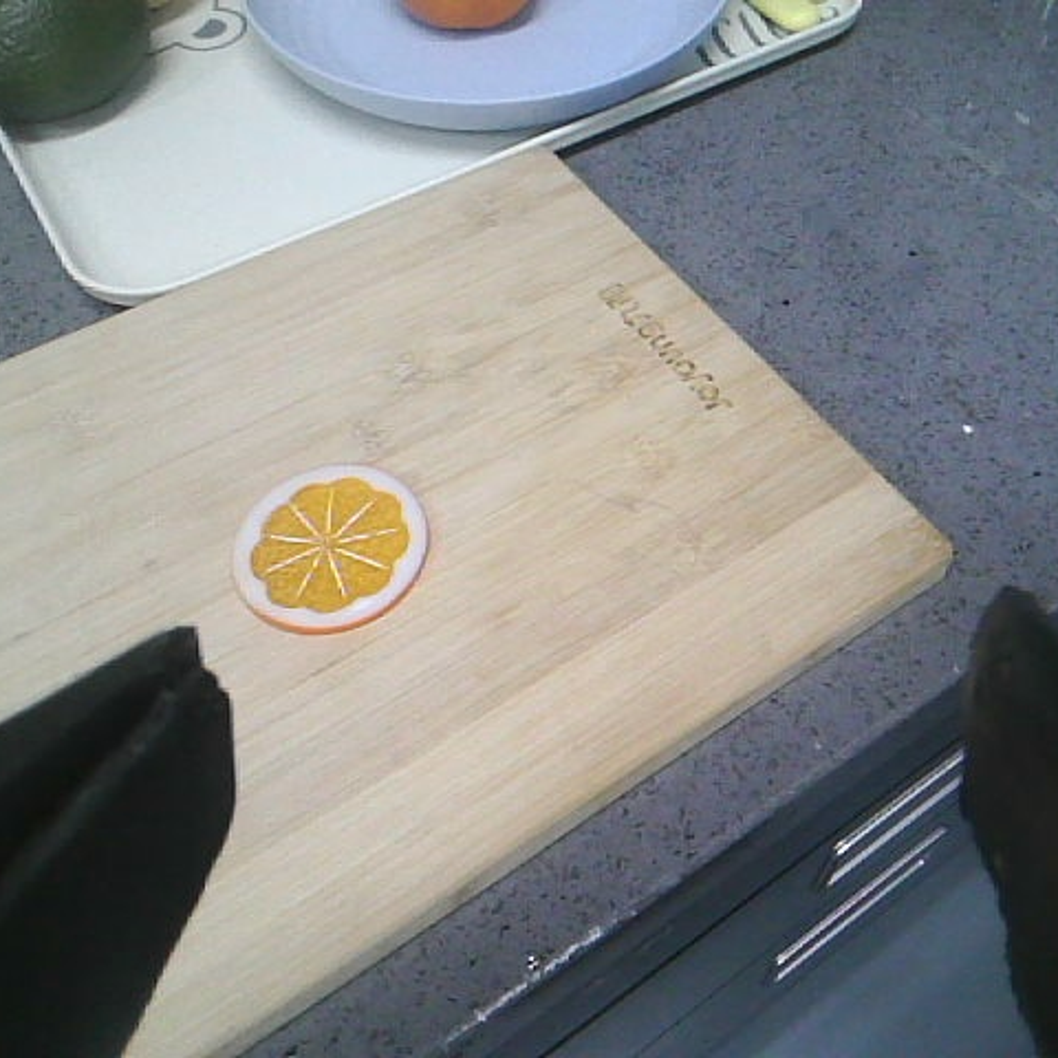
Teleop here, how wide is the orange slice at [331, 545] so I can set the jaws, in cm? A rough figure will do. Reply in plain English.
Side to side, the width of the orange slice at [331, 545] is about 6 cm.

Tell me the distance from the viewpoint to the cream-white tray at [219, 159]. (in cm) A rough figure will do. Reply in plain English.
The distance from the camera to the cream-white tray at [219, 159] comes out to 46 cm.

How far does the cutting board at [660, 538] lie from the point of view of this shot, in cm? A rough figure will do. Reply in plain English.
The distance from the camera to the cutting board at [660, 538] is 33 cm.

